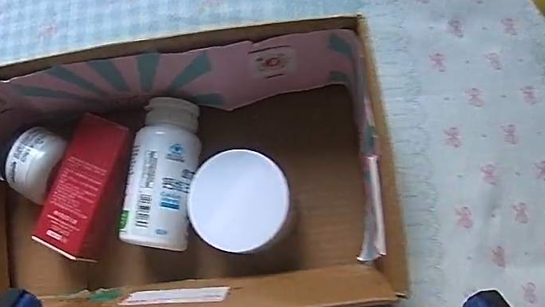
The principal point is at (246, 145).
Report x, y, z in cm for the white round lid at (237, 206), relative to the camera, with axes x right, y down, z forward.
-0.8, 3.3, 32.0
